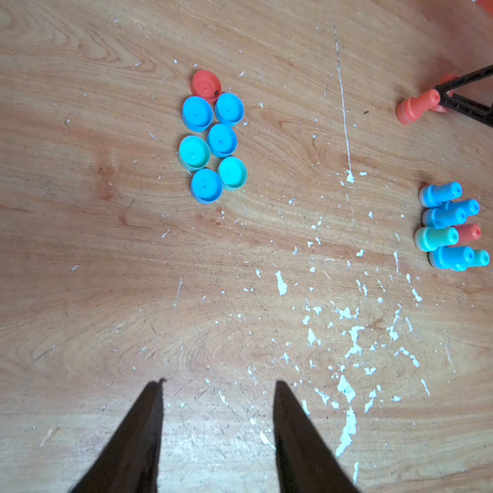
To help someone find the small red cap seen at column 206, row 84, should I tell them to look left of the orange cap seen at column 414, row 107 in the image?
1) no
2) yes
2) yes
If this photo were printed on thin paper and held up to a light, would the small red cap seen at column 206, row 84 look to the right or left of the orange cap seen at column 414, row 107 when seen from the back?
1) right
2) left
1) right
